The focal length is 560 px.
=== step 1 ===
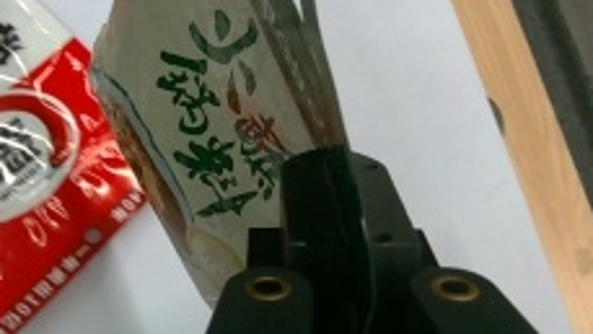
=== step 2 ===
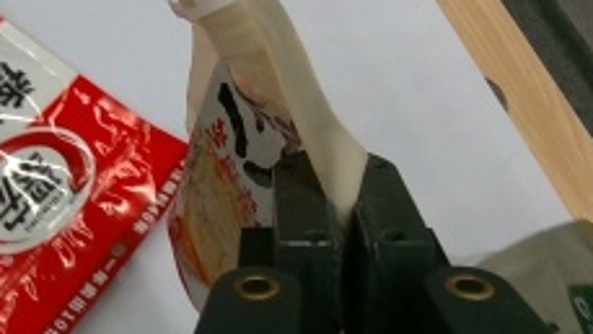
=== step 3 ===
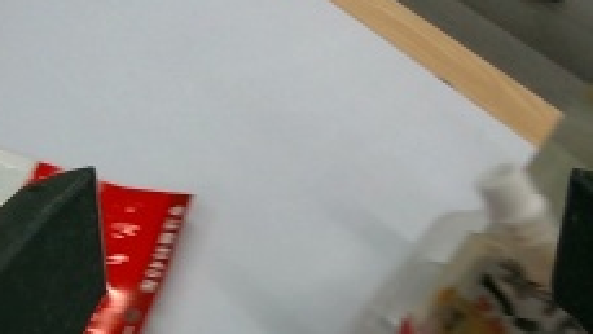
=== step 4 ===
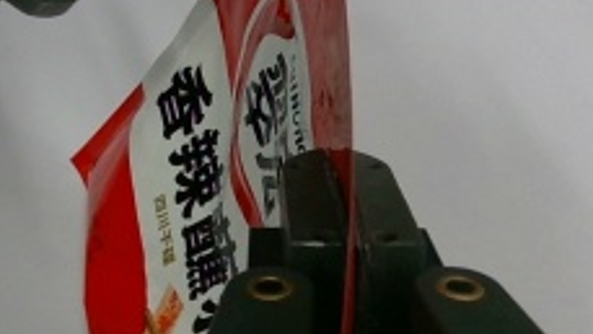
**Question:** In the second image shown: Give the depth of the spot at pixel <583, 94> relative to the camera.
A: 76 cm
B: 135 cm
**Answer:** B

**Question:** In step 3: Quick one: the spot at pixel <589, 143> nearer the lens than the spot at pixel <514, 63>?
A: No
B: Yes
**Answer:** B

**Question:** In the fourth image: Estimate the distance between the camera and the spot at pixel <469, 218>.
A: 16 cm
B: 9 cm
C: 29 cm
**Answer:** C

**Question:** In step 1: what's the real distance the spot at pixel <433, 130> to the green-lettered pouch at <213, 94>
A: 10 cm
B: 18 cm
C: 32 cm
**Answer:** C

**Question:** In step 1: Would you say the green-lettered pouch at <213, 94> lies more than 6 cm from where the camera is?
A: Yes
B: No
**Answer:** A

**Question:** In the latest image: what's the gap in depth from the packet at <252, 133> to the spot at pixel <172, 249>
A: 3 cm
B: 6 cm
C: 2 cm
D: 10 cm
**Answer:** A

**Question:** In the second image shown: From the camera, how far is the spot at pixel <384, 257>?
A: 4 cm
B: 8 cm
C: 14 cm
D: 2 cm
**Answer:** B

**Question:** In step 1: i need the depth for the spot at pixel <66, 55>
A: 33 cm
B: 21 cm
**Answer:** A

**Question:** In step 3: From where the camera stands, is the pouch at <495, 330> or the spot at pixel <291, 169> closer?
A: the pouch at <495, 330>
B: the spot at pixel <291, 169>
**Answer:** A

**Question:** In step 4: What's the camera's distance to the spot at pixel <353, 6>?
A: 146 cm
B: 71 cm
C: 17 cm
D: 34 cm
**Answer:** D

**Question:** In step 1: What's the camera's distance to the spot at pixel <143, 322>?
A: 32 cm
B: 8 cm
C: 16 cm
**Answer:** A

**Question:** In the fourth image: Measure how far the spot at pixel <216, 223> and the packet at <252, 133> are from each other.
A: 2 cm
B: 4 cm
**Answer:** B

